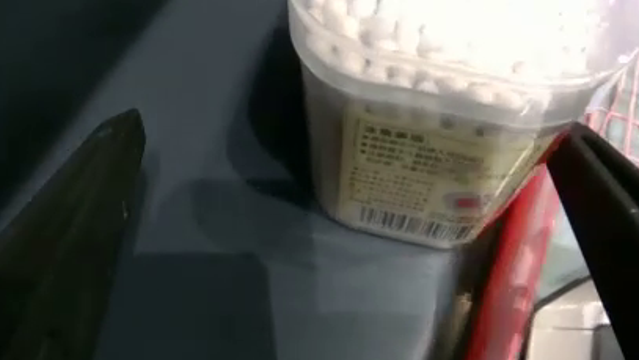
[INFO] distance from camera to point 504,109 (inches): 3.6
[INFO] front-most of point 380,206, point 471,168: point 471,168
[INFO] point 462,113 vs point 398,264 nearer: point 462,113
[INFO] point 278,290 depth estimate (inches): 5.8
